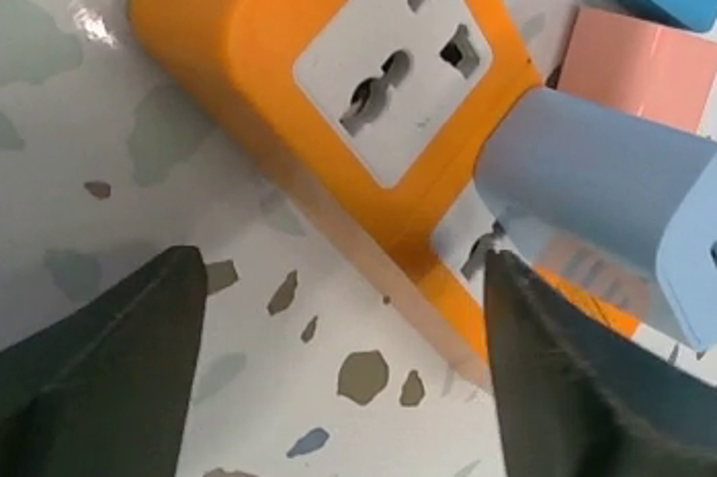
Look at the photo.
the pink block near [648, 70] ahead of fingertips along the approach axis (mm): 59
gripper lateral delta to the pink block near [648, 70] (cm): 7.2 right
